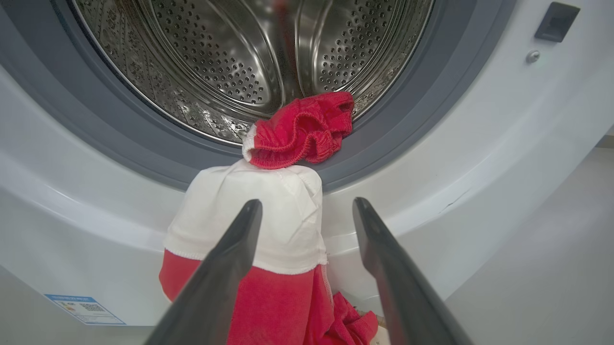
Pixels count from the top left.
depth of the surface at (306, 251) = 20.0 centimetres.
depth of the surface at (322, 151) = 20.7 centimetres.
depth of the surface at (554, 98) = 15.9 centimetres.
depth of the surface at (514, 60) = 15.7 centimetres.
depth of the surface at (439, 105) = 17.6 centimetres.
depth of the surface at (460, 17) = 13.9 centimetres.
